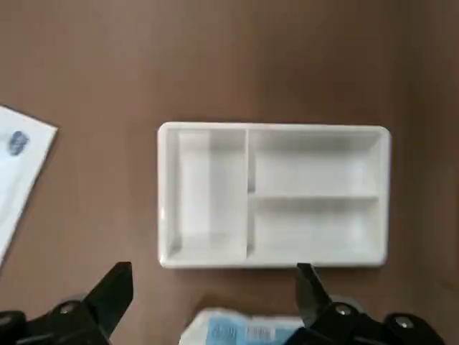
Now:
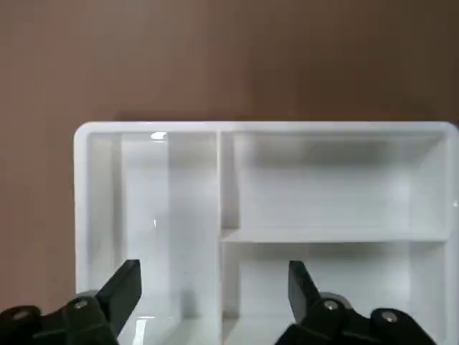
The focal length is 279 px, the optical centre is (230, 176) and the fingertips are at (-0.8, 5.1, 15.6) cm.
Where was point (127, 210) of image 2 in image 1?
[183, 179]
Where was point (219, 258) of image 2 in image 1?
[247, 209]
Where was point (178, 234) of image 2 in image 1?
[217, 194]
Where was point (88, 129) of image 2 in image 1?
[166, 126]
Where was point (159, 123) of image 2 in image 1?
[211, 124]
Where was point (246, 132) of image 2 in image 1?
[265, 130]
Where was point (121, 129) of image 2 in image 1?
[187, 126]
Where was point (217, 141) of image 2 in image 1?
[246, 135]
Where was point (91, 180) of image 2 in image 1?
[166, 159]
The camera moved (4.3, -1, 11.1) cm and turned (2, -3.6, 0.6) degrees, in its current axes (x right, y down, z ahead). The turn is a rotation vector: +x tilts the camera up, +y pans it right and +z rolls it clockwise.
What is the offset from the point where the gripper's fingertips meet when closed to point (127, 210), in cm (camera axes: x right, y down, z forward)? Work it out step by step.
In image 1: (183, 179)
Lens distortion: small
Without the rotation = (183, 179) rotated by (-2, 3.6, -0.6) degrees = (201, 189)
Disparity in x = 201 − 127 = 74 px
Pixels from centre = 201 − 230 = -29 px
Depth = (focal length × move right − pixels from centre × move ahead) ÷ disparity = (279 × 4.3 − (-29) × 11.1) ÷ 74 = (1199.7 − (-321.9)) ÷ 74 = 1521.6 ÷ 74 = 20.6 cm
Right of the camera = (x − centre x) × depth ÷ focal length = (127 − 230) × 20.6 ÷ 279 = -7.6 cm
Down from the camera = (y − centre y) × depth ÷ focal length = (210 − 176) × 20.6 ÷ 279 = 2.5 cm
Offset = (right, down, depth) − fingertips = (-7.6, 2.5, 20.6) − (-0.8, 5.1, 15.6) = (-6.8, -2.6, 5.0) cm
Between the fingers? no
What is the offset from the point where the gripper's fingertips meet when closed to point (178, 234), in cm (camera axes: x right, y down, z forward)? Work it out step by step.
In image 1: (217, 194)
Lens distortion: small
Without the rotation = (217, 194) rotated by (-2, 3.6, -0.6) degrees = (235, 204)
Disparity in x = 235 − 178 = 57 px
Pixels from centre = 235 − 230 = 5 px
Depth = (focal length × move right − pixels from centre × move ahead) ÷ disparity = (279 × 4.3 − 5 × 11.1) ÷ 57 = (1199.7 − 55.5) ÷ 57 = 1144.2 ÷ 57 = 20.1 cm
Right of the camera = (x − centre x) × depth ÷ focal length = (178 − 230) × 20.1 ÷ 279 = -3.7 cm
Down from the camera = (y − centre y) × depth ÷ focal length = (234 − 176) × 20.1 ÷ 279 = 4.2 cm
Offset = (right, down, depth) − fingertips = (-3.7, 4.2, 20.1) − (-0.8, 5.1, 15.6) = (-2.9, -0.9, 4.5) cm
Between the fingers? no
